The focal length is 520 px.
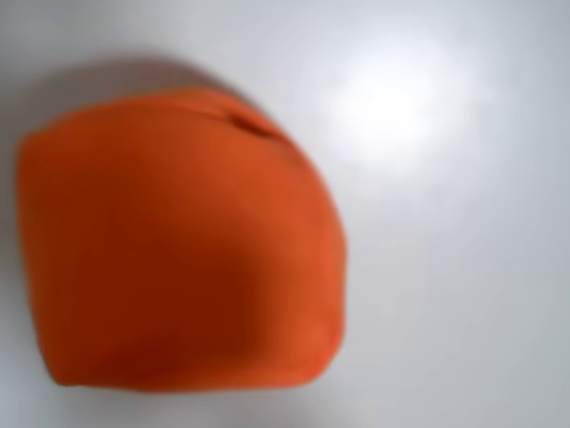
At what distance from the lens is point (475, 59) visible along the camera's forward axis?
16.9 centimetres

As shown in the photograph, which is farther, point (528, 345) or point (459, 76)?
point (528, 345)

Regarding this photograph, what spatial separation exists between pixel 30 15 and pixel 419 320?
0.572ft

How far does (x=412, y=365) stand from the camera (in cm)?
22.1

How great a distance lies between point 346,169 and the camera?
18.2 centimetres

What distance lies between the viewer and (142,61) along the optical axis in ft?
0.522

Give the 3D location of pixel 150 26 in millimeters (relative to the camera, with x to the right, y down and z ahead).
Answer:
(-41, -57, 155)

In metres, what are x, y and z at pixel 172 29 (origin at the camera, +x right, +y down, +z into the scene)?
(-0.034, -0.057, 0.156)

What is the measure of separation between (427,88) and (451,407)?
138 millimetres

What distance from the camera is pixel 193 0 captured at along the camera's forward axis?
15.3 cm

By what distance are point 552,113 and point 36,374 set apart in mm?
213

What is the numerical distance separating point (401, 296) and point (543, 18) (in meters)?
0.104

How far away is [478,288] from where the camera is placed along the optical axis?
0.679ft

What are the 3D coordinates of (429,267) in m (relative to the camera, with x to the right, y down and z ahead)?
(0.053, 0.020, 0.201)

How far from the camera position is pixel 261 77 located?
16.5cm

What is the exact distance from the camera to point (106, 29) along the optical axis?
0.506 feet

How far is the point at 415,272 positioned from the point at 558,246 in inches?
2.01

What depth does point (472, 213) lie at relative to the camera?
193 mm

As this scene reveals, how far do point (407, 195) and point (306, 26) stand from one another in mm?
68
